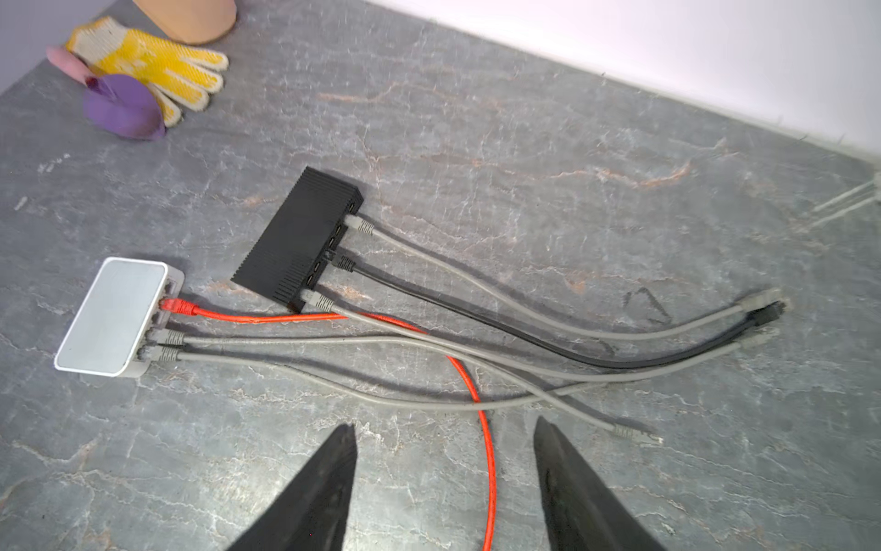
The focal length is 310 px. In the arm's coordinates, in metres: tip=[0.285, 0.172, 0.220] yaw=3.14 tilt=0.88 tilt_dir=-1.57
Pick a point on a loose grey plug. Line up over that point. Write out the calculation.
Loose grey plug: at (625, 432)
Spot straight below the gripper: (442, 419)
Error right in the picture ≈ 0.161 m
Error up in the picture ≈ -0.012 m
Picture right, in the arm's axes = (cos(yaw), sin(yaw)) = (cos(3.14), sin(3.14)) = (-1.000, 0.002)
Picture up, in the arm's axes = (-sin(yaw), cos(yaw)) = (-0.002, -1.000)
Move = error right × picture right + error up × picture up = 0.161 × (-1.000, 0.002) + (-0.012) × (-0.002, -1.000) = (-0.161, 0.012) m
Goal = tip + move = (0.285, 0.172) + (-0.161, 0.012) = (0.124, 0.184) m
Distance to move = √((-0.161)² + 0.012²) = 0.161 m
Lined up to begin with (within 0.02 m)? 0.161 ≥ 0.02, so no
